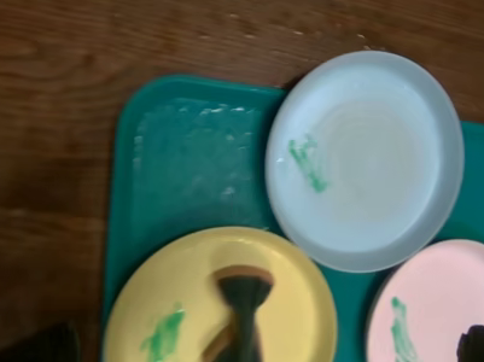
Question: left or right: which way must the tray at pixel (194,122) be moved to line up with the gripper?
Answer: Right

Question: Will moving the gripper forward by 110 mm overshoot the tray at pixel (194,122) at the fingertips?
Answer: No

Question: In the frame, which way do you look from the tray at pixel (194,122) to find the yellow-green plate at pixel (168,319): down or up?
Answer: Down

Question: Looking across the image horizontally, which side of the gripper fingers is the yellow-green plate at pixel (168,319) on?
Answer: Left

